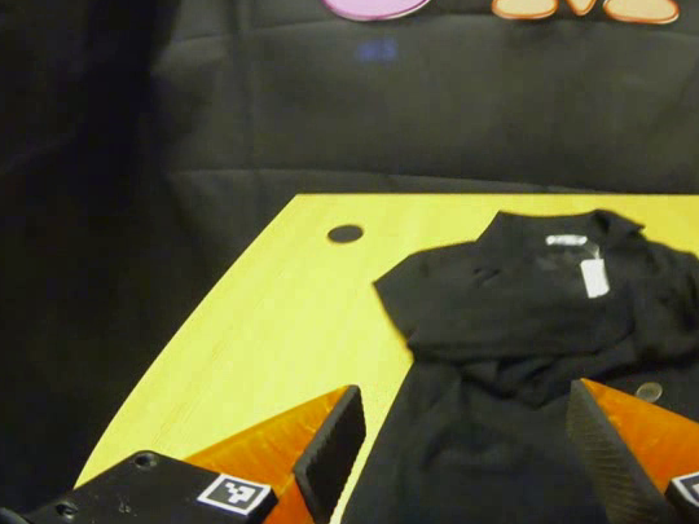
(1) Depth to the spot at pixel (672, 430), please.
Options: 3.6cm | 8.0cm | 17.5cm
Solution: 8.0cm
(2) How much further from the lens than the spot at pixel (311, 293) is the spot at pixel (228, 57)?
Options: 132.6cm | 64.1cm | 31.0cm | 15.0cm
Solution: 31.0cm
(3) Which has the lower depth value, the spot at pixel (615, 337) or the spot at pixel (277, 119)?
Options: the spot at pixel (615, 337) | the spot at pixel (277, 119)
Solution: the spot at pixel (615, 337)
(4) Depth to the spot at pixel (589, 432), please.
Options: 6.7cm | 10.3cm
Solution: 10.3cm
